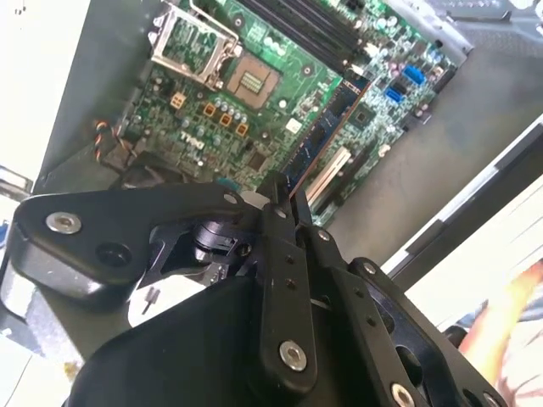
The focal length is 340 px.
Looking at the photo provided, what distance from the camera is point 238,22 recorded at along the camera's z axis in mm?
295

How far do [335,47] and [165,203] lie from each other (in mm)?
265

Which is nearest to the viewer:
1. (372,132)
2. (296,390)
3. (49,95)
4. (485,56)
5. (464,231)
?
(296,390)

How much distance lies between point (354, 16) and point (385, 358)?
300 millimetres

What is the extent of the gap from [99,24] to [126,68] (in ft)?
0.302

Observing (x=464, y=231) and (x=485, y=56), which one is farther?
(x=485, y=56)

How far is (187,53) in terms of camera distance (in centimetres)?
30.8

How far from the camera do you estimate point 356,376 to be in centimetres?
6.8

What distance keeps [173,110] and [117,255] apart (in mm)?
291

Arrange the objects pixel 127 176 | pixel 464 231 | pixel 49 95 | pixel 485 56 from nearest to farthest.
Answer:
pixel 49 95 < pixel 464 231 < pixel 127 176 < pixel 485 56

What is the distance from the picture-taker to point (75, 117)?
8.87 inches

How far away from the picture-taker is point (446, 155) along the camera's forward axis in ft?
0.909

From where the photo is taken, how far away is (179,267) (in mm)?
102

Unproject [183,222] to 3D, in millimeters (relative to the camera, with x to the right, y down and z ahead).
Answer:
(-25, 6, 96)

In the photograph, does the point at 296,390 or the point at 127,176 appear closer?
the point at 296,390

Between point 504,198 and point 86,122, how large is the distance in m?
0.293

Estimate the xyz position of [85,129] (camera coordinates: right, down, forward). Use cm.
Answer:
(-14.2, -5.6, 25.4)

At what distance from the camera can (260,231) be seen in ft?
0.361

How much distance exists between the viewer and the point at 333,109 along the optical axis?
14.0cm

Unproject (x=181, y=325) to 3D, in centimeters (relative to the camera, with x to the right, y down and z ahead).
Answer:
(-1.8, 2.4, 6.6)

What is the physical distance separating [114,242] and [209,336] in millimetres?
28

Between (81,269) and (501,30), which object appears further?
(501,30)

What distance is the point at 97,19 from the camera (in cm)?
18.3
